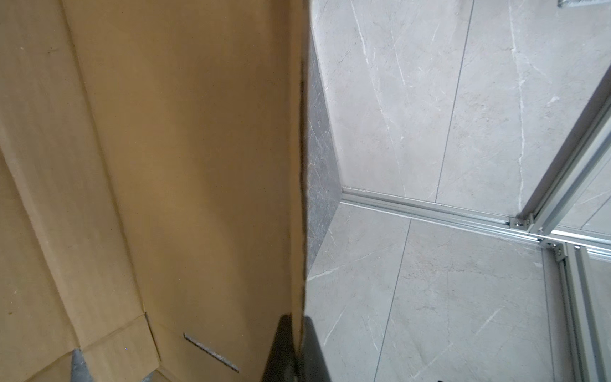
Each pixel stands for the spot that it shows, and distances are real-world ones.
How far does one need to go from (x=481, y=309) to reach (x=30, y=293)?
0.635m

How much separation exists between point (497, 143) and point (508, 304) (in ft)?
0.944

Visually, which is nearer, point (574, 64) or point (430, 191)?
point (574, 64)

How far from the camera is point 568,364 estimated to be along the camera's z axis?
0.406m

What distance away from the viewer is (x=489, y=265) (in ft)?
1.712

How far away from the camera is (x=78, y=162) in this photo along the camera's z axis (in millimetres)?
146

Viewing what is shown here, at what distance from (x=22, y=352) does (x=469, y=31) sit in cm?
55.9

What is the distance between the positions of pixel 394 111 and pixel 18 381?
1.826ft

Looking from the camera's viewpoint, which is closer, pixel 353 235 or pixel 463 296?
pixel 463 296

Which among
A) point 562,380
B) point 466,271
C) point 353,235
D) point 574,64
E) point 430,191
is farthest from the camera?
point 353,235

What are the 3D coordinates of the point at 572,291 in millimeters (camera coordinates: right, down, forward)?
(480, 169, 450)

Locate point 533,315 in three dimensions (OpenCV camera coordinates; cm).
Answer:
(41.7, 21.3, 45.5)

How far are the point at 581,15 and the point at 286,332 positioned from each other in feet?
1.517

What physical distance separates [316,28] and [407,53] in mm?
161

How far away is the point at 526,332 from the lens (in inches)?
17.40

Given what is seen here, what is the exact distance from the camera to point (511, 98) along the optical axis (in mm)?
381

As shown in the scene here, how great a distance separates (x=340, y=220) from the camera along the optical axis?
683mm

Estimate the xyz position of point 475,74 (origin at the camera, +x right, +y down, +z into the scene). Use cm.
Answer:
(26.1, -16.8, 37.8)

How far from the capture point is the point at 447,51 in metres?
0.372

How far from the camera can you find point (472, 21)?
0.336 m

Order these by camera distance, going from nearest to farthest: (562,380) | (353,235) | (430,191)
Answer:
(562,380)
(430,191)
(353,235)

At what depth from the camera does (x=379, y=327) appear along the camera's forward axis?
500 mm
